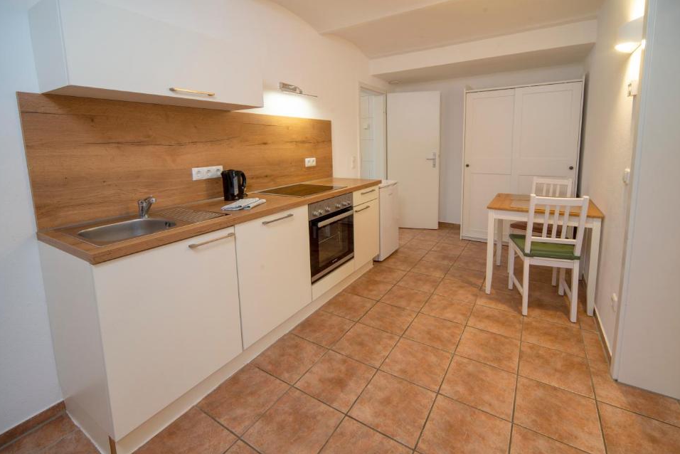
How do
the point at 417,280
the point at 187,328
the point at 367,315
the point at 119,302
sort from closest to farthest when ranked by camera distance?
the point at 119,302 → the point at 187,328 → the point at 367,315 → the point at 417,280

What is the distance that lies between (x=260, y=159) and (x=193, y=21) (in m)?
0.96

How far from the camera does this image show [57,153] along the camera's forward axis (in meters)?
1.62

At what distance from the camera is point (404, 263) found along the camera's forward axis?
12.1 ft

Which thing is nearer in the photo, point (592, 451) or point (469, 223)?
point (592, 451)

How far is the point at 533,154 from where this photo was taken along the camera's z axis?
4063 millimetres

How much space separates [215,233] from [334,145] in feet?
7.45

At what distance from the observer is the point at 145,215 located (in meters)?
1.86

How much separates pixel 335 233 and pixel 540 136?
9.26 ft

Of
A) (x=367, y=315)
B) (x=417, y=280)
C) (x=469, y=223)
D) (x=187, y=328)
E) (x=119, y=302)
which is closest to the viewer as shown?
(x=119, y=302)

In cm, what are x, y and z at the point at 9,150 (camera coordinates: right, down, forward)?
(-137, -32, 149)

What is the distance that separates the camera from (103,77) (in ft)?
4.87

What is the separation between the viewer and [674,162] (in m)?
1.51

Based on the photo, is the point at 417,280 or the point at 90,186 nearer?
the point at 90,186

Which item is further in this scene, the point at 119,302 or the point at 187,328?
the point at 187,328

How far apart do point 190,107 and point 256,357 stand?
61.6 inches

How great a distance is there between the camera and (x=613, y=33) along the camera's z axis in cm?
246

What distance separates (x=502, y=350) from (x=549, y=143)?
9.35 feet

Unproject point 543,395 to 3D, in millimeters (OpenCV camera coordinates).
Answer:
(1013, 839, 1729)

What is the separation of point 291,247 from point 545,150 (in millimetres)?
3316

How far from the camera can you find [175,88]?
1745 mm

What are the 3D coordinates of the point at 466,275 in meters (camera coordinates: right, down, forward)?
(1.21, 0.46, 3.34)

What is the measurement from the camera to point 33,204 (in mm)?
1565
